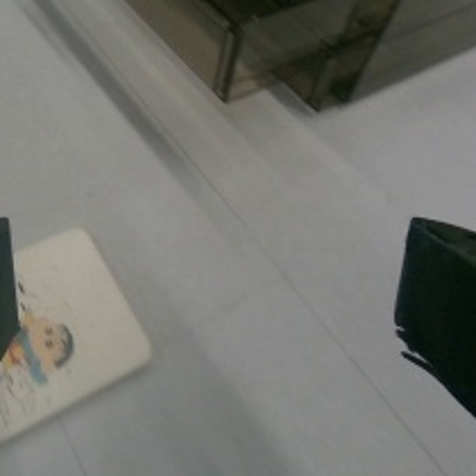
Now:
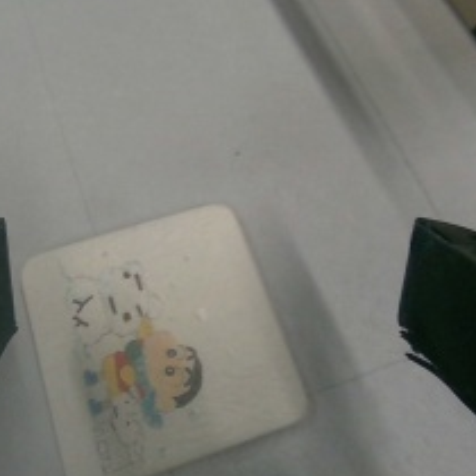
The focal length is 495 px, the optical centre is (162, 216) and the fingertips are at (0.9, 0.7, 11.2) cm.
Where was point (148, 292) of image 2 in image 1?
[29, 293]
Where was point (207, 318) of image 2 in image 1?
[74, 304]
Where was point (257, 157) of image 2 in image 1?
[103, 194]
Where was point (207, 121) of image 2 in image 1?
[63, 174]
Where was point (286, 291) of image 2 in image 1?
[132, 280]
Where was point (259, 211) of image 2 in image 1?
[107, 231]
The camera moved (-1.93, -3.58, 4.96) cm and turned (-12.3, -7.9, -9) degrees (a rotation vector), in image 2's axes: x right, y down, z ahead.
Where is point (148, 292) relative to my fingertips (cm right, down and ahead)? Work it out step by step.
Match in image 1: (29, 293)
Lens distortion: small
Without the rotation = (29, 293) rotated by (12.3, 7.9, 9) degrees = (99, 170)
Parallax in y = 170 - 292 = -122 px
Pixels from centre = 170 - 216 = -46 px
Depth = (focal length × move down - pixels from centre × move ahead) / parallax = (495 × (-3.58) - (-46) × 4.96) / (-122) = (-1772.1 - (-228.16)) / (-122) = -1543.94 / (-122) = 12.7 cm
Right of the camera = (x - centre x) × depth / focal length = (148 - 162) × 12.7 / 495 = -0.4 cm
Down from the camera = (y - centre y) × depth / focal length = (292 - 216) × 12.7 / 495 = 1.9 cm
Offset = (right, down, depth) - fingertips = (-0.4, 1.9, 12.7) - (0.9, 0.7, 11.2) = (-1.3, 1.2, 1.5) cm
Between the fingers? maybe
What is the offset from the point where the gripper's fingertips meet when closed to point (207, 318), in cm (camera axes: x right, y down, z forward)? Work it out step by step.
Match in image 1: (74, 304)
Lens distortion: small
Without the rotation = (74, 304) rotated by (12.3, 7.9, 9) degrees = (140, 187)
Parallax in y = 187 - 318 = -131 px
Pixels from centre = 187 - 216 = -29 px
Depth = (focal length × move down - pixels from centre × move ahead) / parallax = (495 × (-3.58) - (-29) × 4.96) / (-131) = (-1772.1 - (-143.84)) / (-131) = -1628.26 / (-131) = 12.4 cm
Right of the camera = (x - centre x) × depth / focal length = (207 - 162) × 12.4 / 495 = 1.1 cm
Down from the camera = (y - centre y) × depth / focal length = (318 - 216) × 12.4 / 495 = 2.6 cm
Offset = (right, down, depth) - fingertips = (1.1, 2.6, 12.4) - (0.9, 0.7, 11.2) = (0.2, 1.9, 1.2) cm
Between the fingers? no
